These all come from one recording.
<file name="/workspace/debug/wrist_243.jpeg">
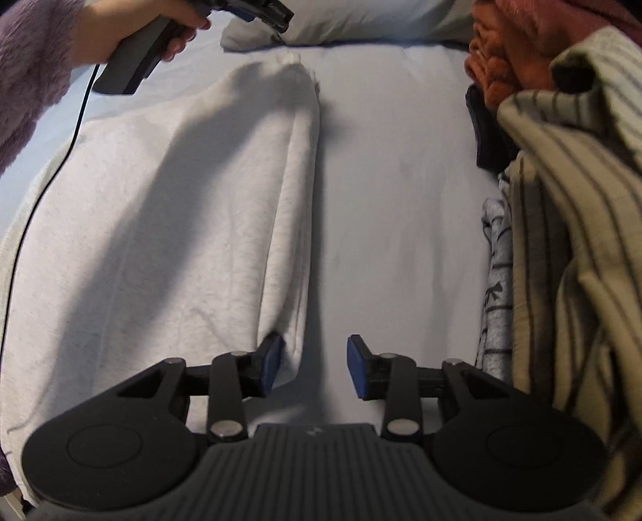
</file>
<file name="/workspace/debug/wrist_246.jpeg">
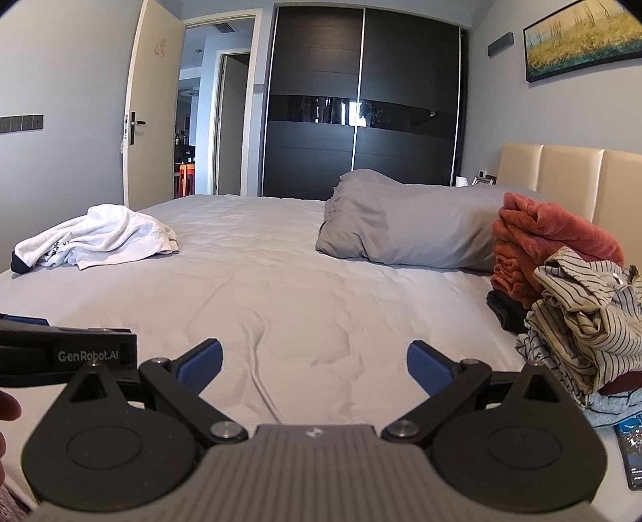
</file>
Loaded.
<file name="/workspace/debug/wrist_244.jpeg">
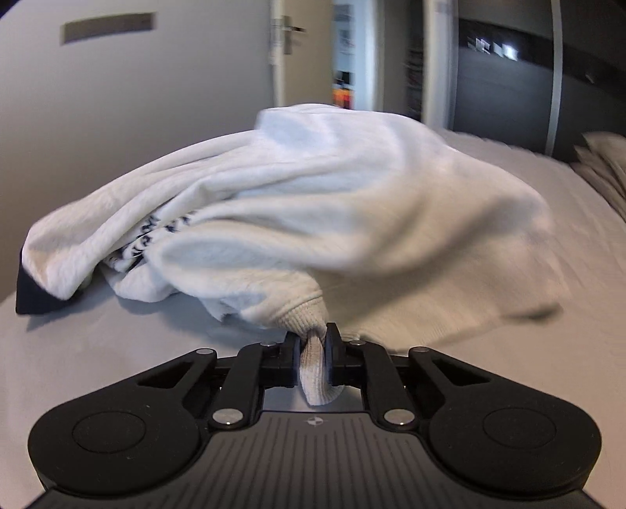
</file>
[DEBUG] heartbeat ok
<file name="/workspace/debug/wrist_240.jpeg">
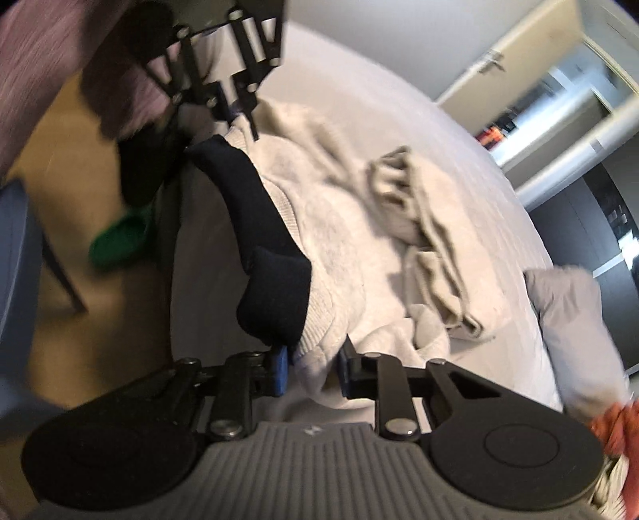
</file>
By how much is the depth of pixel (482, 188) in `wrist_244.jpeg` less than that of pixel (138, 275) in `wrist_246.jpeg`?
404mm
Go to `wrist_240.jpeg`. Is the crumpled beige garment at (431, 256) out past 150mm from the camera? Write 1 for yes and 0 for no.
1
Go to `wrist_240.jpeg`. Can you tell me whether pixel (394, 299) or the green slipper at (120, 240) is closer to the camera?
pixel (394, 299)
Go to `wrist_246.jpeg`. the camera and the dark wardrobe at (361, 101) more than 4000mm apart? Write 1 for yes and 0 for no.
0
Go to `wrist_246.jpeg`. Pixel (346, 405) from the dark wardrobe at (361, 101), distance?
2465mm
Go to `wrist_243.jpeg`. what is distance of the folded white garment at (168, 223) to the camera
212mm
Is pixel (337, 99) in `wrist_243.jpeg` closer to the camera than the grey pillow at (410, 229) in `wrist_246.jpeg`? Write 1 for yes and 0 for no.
1
